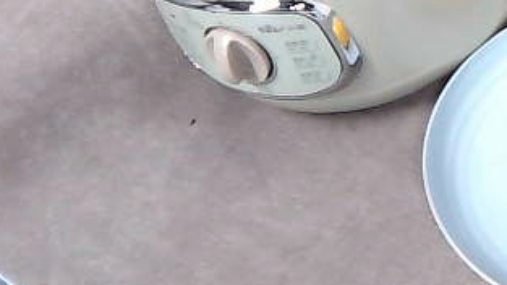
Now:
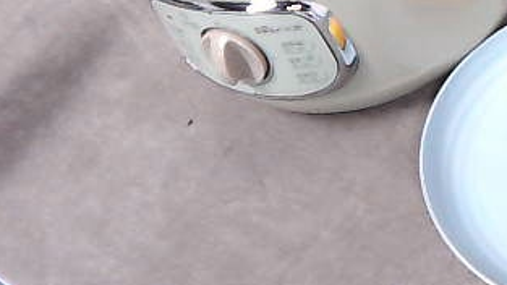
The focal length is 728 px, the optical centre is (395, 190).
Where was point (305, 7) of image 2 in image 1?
[308, 6]
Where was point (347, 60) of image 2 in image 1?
[350, 60]
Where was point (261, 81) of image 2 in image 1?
[264, 81]
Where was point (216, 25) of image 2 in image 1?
[219, 24]
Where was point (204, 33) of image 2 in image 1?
[208, 32]
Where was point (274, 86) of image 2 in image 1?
[277, 86]
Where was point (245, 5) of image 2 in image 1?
[248, 4]
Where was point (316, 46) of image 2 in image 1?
[320, 45]
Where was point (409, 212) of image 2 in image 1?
[411, 213]
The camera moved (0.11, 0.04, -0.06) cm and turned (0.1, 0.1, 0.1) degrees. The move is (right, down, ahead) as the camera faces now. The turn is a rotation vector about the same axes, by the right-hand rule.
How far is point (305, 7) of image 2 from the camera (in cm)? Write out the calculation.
Same point in image 1: (308, 6)
Lens distortion: small
With the camera's turn undone = (308, 6) rotated by (-0.1, -0.1, -0.1) degrees = (306, 7)
Parallax in x = 306 − 305 = 1 px, too small to triangulate
Depth by eye ≈ 36.7 cm
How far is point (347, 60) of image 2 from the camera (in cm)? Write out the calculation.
Same point in image 1: (350, 60)
Lens distortion: small
With the camera's turn undone = (350, 60) rotated by (-0.1, -0.1, -0.1) degrees = (349, 61)
Parallax in x = 349 − 347 = 2 px, too small to triangulate
Depth by eye ≈ 39.4 cm
